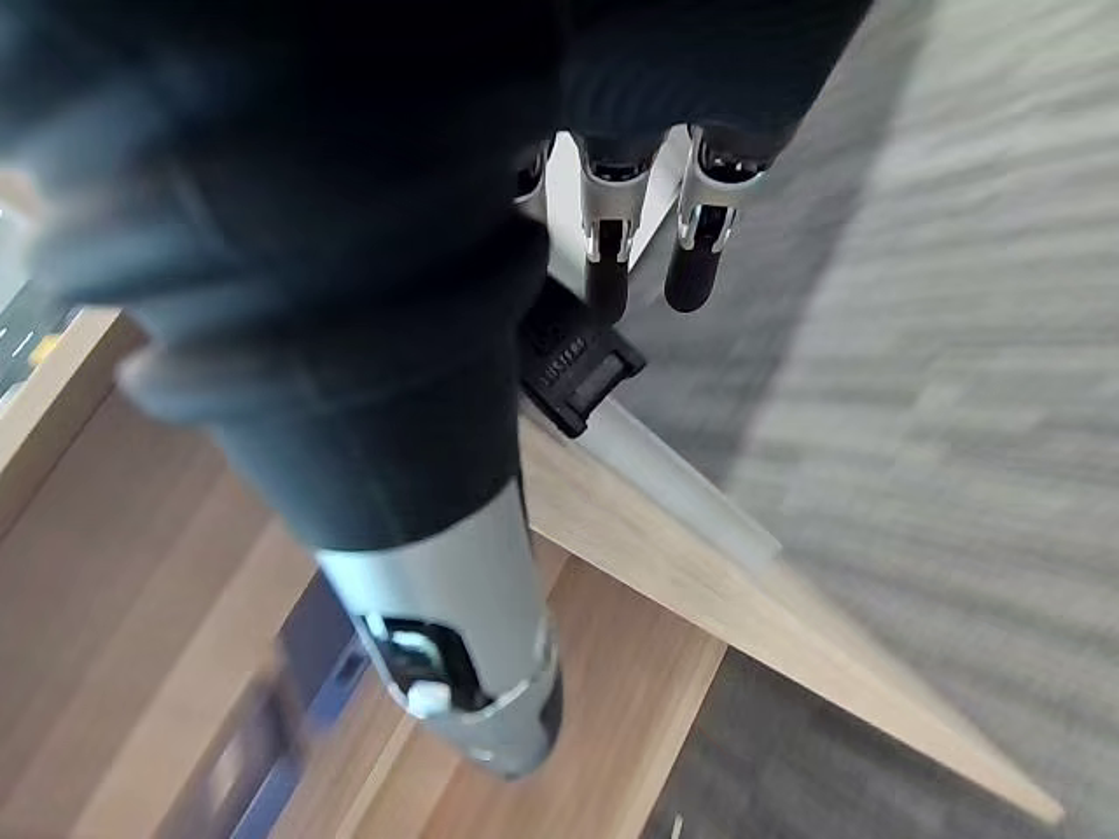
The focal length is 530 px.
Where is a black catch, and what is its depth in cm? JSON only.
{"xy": [569, 366], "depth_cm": 11.7}
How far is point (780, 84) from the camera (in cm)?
6.6
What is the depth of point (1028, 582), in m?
0.605
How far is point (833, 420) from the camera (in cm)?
90.8
